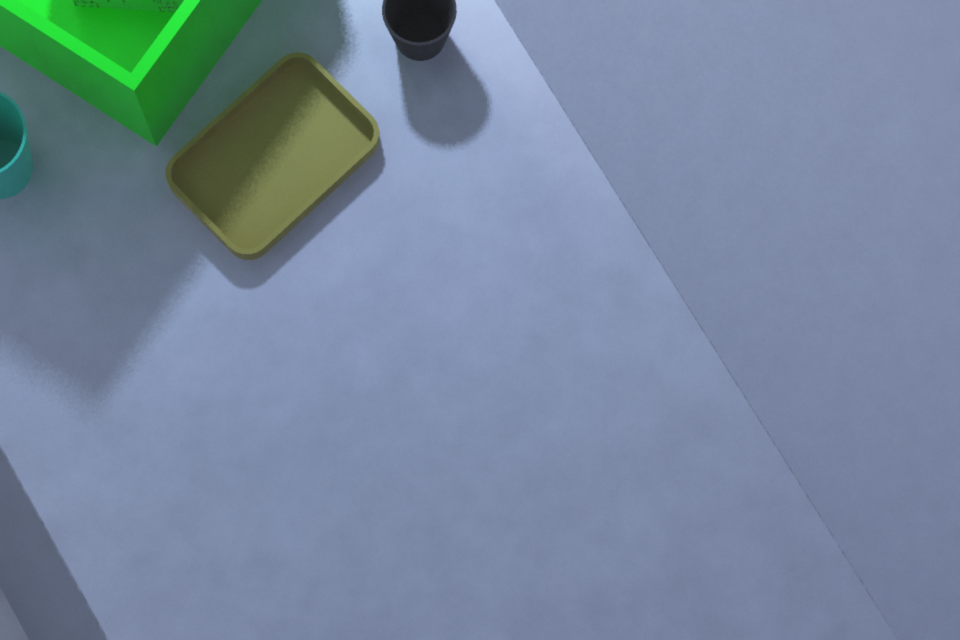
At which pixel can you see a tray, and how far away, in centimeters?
(273, 155), 235.5 centimeters

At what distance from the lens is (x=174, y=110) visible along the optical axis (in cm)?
234.3

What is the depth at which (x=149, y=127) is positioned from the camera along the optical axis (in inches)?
90.61

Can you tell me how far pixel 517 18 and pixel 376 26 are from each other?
1.03 meters

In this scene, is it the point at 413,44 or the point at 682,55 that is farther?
the point at 682,55

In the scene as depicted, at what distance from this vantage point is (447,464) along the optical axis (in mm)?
2287

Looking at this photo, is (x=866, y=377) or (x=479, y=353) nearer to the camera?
(x=479, y=353)

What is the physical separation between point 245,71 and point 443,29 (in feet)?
0.67

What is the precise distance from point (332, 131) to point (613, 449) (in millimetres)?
424

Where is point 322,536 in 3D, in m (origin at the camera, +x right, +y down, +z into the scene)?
(-0.151, 0.208, 2.269)

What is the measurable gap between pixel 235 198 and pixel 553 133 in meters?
0.32

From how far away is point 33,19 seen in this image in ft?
7.25

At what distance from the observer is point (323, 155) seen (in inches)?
92.74

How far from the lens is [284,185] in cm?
234.8

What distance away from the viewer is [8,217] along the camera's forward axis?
7.676ft

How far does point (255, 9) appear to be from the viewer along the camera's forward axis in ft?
7.85

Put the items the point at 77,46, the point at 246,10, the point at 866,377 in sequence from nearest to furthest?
the point at 77,46 < the point at 246,10 < the point at 866,377

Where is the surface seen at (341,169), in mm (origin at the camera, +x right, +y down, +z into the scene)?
(-137, -149, 2332)
